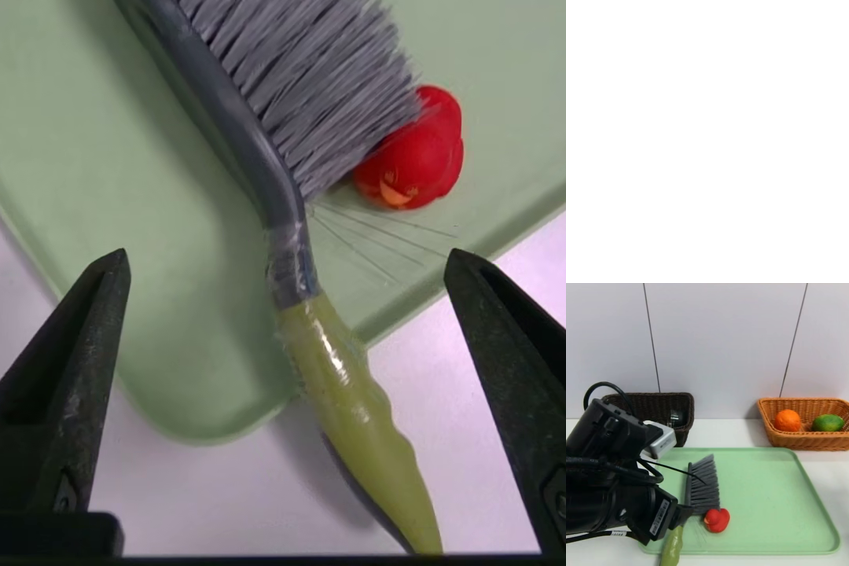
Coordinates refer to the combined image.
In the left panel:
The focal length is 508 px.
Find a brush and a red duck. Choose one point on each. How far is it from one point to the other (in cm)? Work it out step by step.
Brush: at (295, 101), depth ~ 19.1 cm
Red duck: at (413, 157), depth ~ 19.0 cm
Gap in the image plane ~ 4.9 cm
Depth gap = 19.1 - 19.0 = 0.1 cm
Straight-line distance = sqrt(gap in the image plane**2 + depth gap**2) = sqrt(4.9**2 + 0.1**2) = 4.9 cm
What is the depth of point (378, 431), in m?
0.191
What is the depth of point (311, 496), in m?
0.222
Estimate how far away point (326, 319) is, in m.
0.192
